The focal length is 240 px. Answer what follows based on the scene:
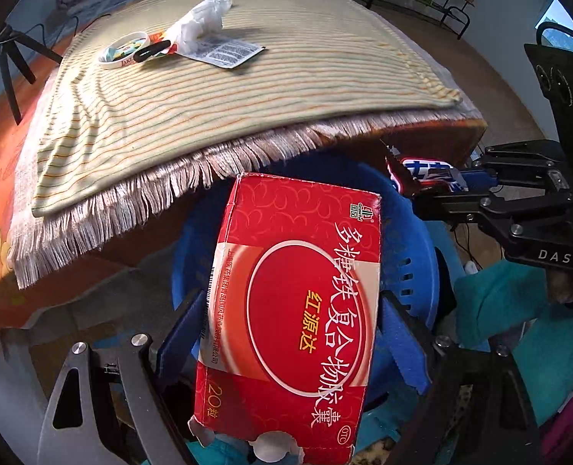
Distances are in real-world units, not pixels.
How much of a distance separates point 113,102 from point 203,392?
23.3 cm

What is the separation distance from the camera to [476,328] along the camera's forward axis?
0.942 ft

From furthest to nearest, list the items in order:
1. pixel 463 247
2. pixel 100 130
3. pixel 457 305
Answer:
1. pixel 463 247
2. pixel 457 305
3. pixel 100 130

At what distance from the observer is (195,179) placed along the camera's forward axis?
14.2 cm

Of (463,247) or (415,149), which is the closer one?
(415,149)

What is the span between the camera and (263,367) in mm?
89

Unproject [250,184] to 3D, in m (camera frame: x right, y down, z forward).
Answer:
(-0.018, -0.024, 0.117)

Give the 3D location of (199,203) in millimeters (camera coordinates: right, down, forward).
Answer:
(-74, -24, 189)

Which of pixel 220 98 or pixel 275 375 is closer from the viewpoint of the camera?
pixel 275 375

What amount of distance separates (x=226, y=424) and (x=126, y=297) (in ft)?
1.41

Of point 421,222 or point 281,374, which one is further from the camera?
point 421,222

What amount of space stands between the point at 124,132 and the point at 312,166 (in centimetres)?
17.2

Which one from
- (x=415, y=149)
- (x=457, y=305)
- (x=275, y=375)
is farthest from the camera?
(x=457, y=305)

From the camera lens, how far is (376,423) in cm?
31.3

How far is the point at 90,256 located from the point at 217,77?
0.692ft

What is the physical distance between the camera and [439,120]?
0.22m

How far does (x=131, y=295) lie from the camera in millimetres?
386

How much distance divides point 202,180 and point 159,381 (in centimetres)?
11.9

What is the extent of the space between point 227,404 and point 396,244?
0.790 ft

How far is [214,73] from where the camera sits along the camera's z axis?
0.17 meters

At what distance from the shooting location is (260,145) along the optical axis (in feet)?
0.52

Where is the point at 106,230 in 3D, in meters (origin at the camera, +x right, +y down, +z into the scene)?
(-0.125, -0.001, 0.129)

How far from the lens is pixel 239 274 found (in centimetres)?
10.2
